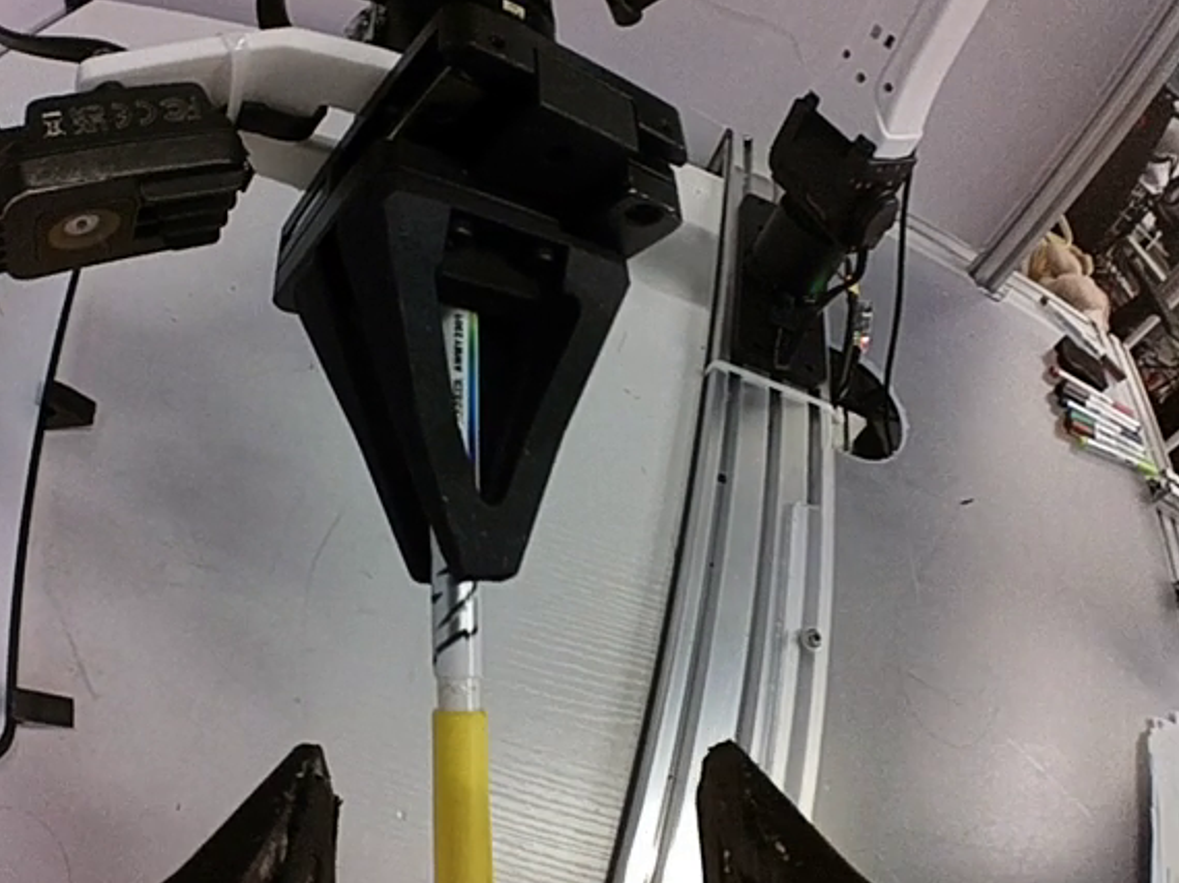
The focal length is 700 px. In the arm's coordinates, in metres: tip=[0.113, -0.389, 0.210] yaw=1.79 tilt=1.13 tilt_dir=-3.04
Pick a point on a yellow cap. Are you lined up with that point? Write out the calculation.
Yellow cap: pixel (462, 797)
Going straight down, the gripper lands at: (473, 804)
Gap right in the picture ≈ -0.003 m
Gap up in the picture ≈ 0.002 m
Picture right, in the arm's axes = (cos(yaw), sin(yaw)) = (cos(1.79), sin(1.79)) = (-0.217, 0.976)
Picture up, in the arm's axes = (-sin(yaw), cos(yaw)) = (-0.976, -0.217)
Move = gap right × picture right + gap up × picture up = -0.003 × (-0.217, 0.976) + 0.002 × (-0.976, -0.217) = (-0.001, -0.003) m
New position = tip + move = (0.113, -0.389) + (-0.001, -0.003) = (0.112, -0.392) m
Distance to move = √((-0.001)² + (-0.003)²) = 0.003 m
Lined up (within 0.02 m)? 0.003 < 0.02, so yes
